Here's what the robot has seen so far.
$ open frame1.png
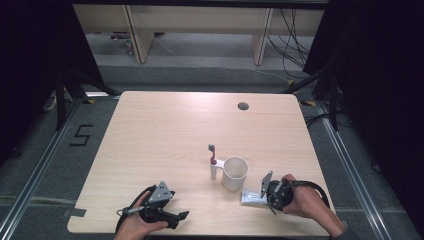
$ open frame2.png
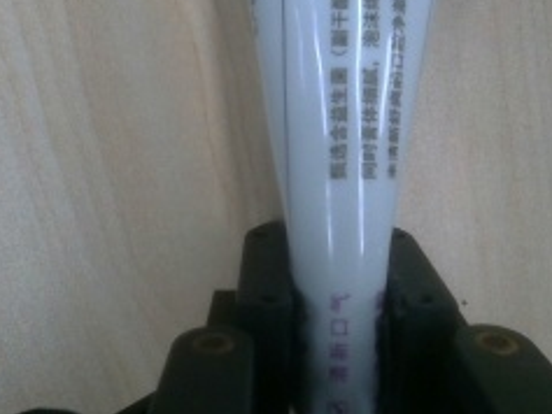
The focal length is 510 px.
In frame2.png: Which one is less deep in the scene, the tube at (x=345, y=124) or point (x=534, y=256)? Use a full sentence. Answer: Of the tube at (x=345, y=124) and point (x=534, y=256), the lower depth value goes to the tube at (x=345, y=124).
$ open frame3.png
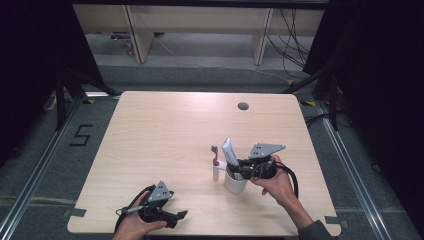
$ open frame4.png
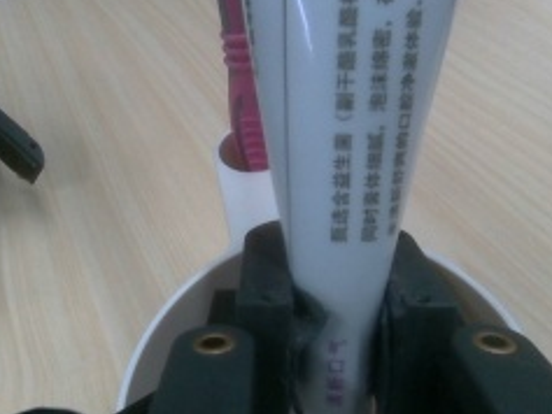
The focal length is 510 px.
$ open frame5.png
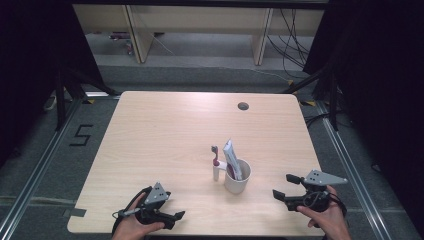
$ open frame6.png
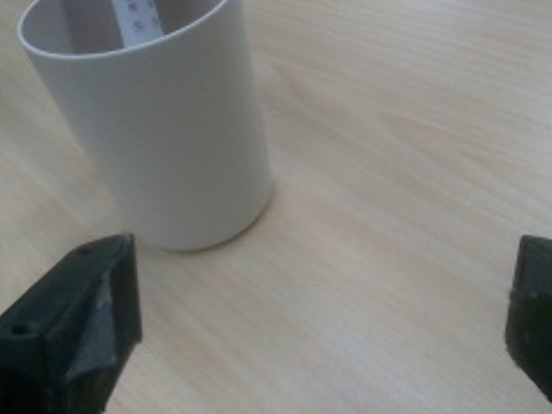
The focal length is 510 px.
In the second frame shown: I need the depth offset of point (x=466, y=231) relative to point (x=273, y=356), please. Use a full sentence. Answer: The range offset of point (x=466, y=231) beyond point (x=273, y=356) is 45 mm.
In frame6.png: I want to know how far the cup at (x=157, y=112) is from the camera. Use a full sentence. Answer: The z-distance from the camera to the cup at (x=157, y=112) is 163 mm.
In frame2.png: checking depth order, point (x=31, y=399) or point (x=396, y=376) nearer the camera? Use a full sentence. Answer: From the camera's viewpoint, the closer of point (x=31, y=399) and point (x=396, y=376) is point (x=396, y=376).
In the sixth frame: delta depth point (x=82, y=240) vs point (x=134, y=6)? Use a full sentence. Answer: Compared with point (x=134, y=6), point (x=82, y=240) is farther from the lens by 66 mm.
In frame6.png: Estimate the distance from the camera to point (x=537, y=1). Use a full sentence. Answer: The distance between the lens and point (x=537, y=1) is 322 mm.
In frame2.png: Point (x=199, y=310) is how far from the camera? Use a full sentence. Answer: The distance from the camera to point (x=199, y=310) comes out to 115 mm.
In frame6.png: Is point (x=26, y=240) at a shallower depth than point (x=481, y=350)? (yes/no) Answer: no
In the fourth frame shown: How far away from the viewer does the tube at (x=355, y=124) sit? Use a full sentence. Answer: Measured from the camera, the tube at (x=355, y=124) is 60 mm away.
